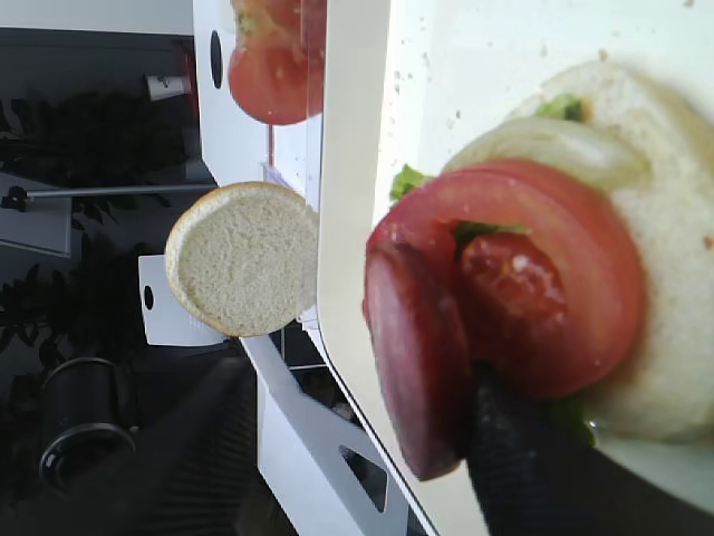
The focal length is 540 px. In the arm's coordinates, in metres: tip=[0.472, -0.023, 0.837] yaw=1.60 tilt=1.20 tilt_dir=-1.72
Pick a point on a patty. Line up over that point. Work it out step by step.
Patty: pixel (415, 357)
Spot straight below the gripper: (585, 360)
Gap right in the image ~ 0.011 m (measured parallel to the ground, though from here the point appears left of the landing spot)
Gap up in the image ~ 0.014 m
Image right, in the arm's axes = (cos(yaw), sin(yaw)) = (cos(1.60), sin(1.60)) = (-0.029, 1.000)
Image up, in the arm's axes = (-sin(yaw), cos(yaw)) = (-1.000, -0.029)
Move = gap right * image right + gap up * image up = 0.011 * (-0.029, 1.000) + 0.014 * (-1.000, -0.029) = (-0.014, 0.011) m
Target = tip + move = (0.472, -0.023) + (-0.014, 0.011) = (0.458, -0.012) m
Distance to move = sqrt((-0.014)**2 + 0.011**2) = 0.018 m
Lined up before moving (within 0.02 m)? 0.018 < 0.02, so yes
